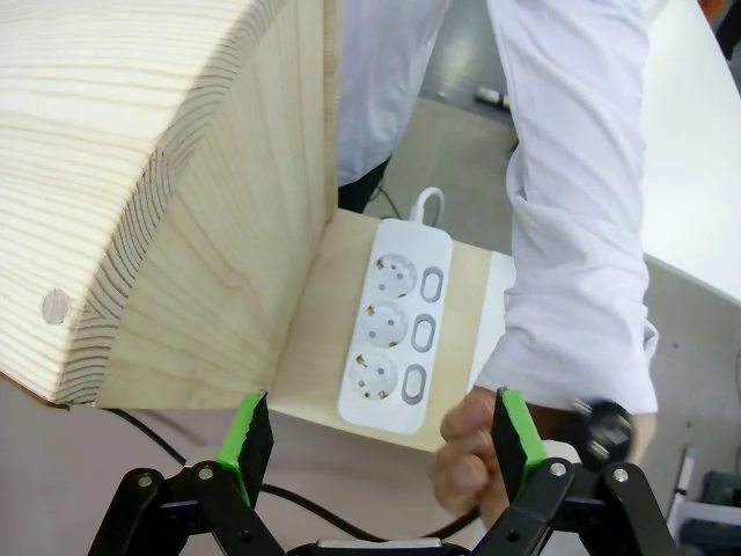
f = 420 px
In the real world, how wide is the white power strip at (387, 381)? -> Approximately 68 millimetres.
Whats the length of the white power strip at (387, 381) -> It comes to about 175 millimetres.
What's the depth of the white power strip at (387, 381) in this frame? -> Depth: 320 millimetres.
